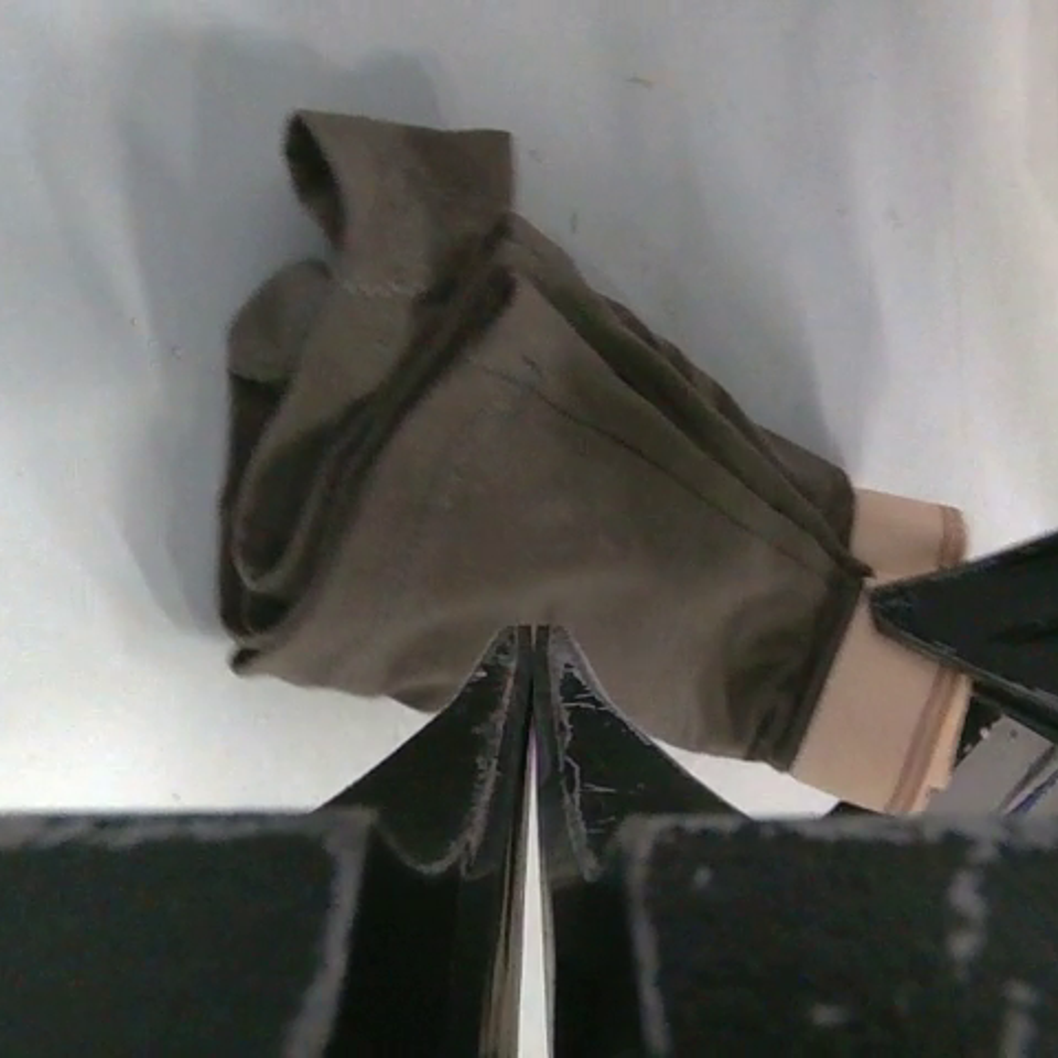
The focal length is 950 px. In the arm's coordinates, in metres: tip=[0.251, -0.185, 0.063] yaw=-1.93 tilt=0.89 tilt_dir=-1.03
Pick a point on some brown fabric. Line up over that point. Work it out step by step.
Brown fabric: pixel (503, 472)
Going straight down, the gripper lands at: (381, 585)
Error right in the picture: about 0.030 m
Error up in the picture: about 0.020 m
Picture right, in the arm's axes = (cos(yaw), sin(yaw)) = (cos(-1.93), sin(-1.93)) = (-0.352, -0.936)
Picture up, in the arm's axes = (-sin(yaw), cos(yaw)) = (0.936, -0.352)
Move = error right * picture right + error up * picture up = 0.030 * (-0.352, -0.936) + 0.020 * (0.936, -0.352) = (0.008, -0.035) m
Goal = tip + move = (0.251, -0.185) + (0.008, -0.035) = (0.259, -0.220) m
Length of the move = sqrt(0.008^2 + (-0.035)^2) = 0.036 m
Lined up already (within 0.02 m)? 0.036 >= 0.02, so no
